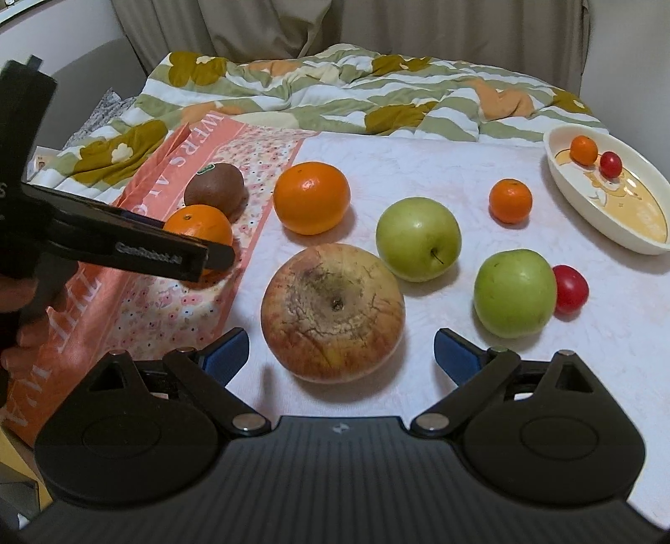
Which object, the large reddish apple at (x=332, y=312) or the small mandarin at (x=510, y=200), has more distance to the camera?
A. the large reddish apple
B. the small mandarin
B
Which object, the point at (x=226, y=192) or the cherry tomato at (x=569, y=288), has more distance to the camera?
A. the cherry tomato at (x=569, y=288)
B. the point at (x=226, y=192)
B
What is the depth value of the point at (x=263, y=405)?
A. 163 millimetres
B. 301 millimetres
A
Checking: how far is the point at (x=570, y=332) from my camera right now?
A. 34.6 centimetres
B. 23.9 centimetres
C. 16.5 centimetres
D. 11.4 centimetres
C
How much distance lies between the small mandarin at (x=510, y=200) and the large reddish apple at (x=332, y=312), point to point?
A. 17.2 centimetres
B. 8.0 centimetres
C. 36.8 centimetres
A
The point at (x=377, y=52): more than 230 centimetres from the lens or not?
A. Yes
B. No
B
